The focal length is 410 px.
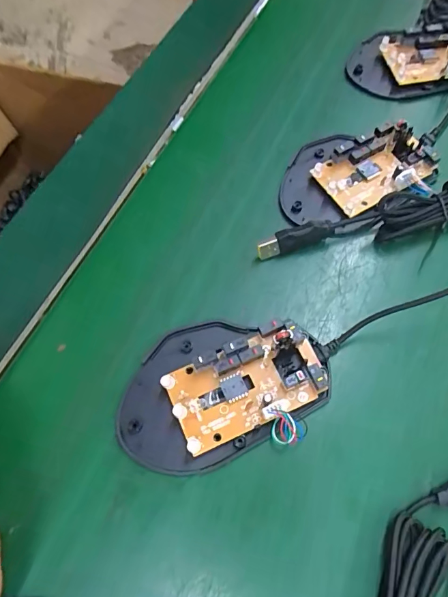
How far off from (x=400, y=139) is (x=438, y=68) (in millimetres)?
81

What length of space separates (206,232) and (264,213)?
0.040 metres

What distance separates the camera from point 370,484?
0.196 meters

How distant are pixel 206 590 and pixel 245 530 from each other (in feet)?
0.098

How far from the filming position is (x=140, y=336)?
0.232 metres

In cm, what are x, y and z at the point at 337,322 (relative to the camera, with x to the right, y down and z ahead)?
(6.6, 1.4, 23.0)

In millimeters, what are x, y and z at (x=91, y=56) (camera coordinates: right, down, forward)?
(-485, -897, 1668)

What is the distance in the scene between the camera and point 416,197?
24.8cm

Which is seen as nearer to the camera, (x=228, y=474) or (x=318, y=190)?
(x=228, y=474)

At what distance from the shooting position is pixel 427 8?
1.100 ft

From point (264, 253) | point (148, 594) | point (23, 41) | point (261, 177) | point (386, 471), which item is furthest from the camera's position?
point (23, 41)

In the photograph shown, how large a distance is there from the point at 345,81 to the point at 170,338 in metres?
0.239

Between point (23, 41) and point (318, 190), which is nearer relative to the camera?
point (318, 190)

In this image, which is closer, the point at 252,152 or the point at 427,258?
the point at 427,258

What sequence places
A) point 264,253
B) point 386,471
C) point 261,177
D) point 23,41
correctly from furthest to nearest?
point 23,41, point 261,177, point 264,253, point 386,471

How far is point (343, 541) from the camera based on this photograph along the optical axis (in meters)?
0.181

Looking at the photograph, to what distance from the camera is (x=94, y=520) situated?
192 mm

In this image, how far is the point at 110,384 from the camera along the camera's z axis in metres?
0.222

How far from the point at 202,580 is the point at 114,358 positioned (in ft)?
0.389

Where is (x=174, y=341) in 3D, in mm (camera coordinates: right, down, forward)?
(-26, 24, 227)

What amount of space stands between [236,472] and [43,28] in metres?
1.992

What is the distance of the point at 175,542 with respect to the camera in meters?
0.187

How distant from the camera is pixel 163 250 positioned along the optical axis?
0.266 m
